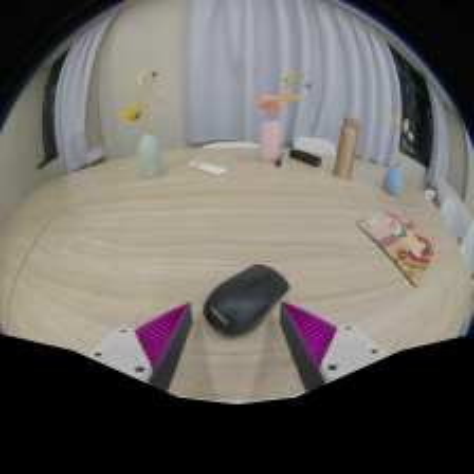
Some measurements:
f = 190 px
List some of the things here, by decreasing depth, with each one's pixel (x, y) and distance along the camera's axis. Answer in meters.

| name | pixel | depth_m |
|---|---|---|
| white chair | [310, 144] | 1.042 |
| black case | [312, 159] | 0.586 |
| pink vase | [269, 144] | 0.543 |
| white remote control | [214, 170] | 0.502 |
| brown bottle | [348, 144] | 0.448 |
| pink flower | [269, 102] | 0.429 |
| light green vase | [149, 149] | 0.426 |
| yellow flower | [132, 113] | 0.349 |
| black computer mouse | [240, 303] | 0.177 |

